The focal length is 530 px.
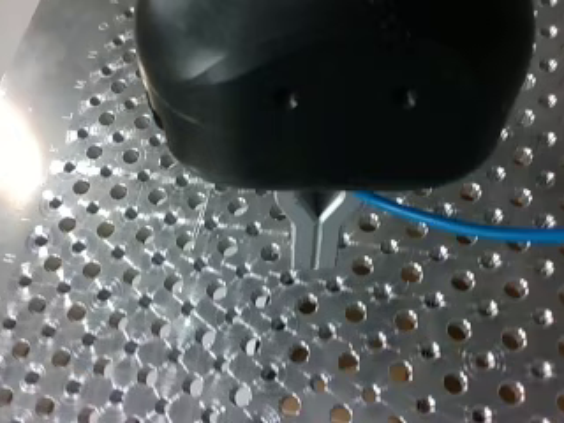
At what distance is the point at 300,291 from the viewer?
22.5 cm

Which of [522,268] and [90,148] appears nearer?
[522,268]

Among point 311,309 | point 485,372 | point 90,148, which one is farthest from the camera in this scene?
point 90,148

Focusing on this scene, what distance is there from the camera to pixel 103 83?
28.8 centimetres

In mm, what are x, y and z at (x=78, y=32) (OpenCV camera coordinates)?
(-116, -102, 307)

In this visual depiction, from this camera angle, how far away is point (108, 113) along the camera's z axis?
280 millimetres

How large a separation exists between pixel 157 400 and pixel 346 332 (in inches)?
3.19

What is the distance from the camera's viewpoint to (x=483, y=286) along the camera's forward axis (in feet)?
0.713

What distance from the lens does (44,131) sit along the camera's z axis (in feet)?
0.920

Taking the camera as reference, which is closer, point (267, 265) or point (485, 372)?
point (485, 372)

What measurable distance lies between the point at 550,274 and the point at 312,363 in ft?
0.332

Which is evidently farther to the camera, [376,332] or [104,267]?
[104,267]

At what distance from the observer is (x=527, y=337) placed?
207 mm

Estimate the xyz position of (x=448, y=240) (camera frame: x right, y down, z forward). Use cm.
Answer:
(7.0, 1.2, 22.6)

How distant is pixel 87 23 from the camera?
1.014 feet

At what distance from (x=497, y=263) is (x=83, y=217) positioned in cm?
18.7

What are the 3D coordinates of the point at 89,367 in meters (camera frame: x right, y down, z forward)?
(-0.081, 0.066, 0.224)

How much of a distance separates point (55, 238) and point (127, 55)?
110 millimetres

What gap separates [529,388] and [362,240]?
8.4 centimetres

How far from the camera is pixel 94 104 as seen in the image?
283 millimetres

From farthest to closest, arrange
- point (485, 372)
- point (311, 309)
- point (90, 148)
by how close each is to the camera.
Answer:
1. point (90, 148)
2. point (311, 309)
3. point (485, 372)

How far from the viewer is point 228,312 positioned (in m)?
0.226

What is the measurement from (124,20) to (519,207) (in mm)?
231
